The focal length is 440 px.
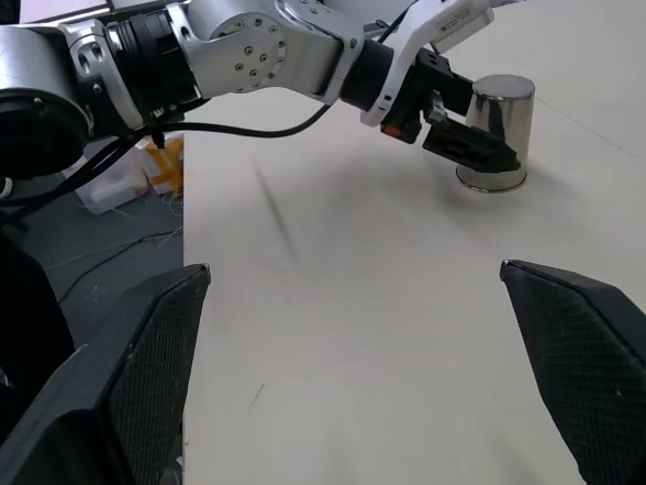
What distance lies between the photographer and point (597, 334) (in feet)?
0.232

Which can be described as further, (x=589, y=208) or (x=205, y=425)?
(x=589, y=208)

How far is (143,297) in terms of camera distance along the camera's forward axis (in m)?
0.077

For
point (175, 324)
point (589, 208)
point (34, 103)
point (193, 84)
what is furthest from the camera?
point (589, 208)

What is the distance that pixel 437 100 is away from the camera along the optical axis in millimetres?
315

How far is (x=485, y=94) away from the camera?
0.323 metres

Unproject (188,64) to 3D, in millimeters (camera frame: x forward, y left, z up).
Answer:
(264, 83, 110)

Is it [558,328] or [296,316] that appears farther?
[296,316]

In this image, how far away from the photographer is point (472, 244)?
0.319 m

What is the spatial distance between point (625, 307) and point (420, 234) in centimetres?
26.1

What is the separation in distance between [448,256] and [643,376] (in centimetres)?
25.7

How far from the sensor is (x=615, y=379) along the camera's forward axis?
66mm

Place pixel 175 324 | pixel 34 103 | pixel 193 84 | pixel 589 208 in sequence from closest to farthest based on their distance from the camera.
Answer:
pixel 175 324 → pixel 34 103 → pixel 193 84 → pixel 589 208

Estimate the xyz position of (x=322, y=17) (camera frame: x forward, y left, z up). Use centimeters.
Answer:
(29.2, 0.0, 15.3)

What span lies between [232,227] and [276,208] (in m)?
0.042

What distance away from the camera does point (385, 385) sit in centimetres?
24.8

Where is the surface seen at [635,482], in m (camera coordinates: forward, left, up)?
(0.063, -0.045, -0.035)

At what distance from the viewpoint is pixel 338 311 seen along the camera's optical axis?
29.3 centimetres

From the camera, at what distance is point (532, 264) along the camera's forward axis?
0.099 meters

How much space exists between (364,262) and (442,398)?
116 mm

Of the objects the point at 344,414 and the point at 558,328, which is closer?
the point at 558,328

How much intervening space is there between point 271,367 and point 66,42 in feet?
0.765

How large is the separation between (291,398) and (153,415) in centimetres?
19.3
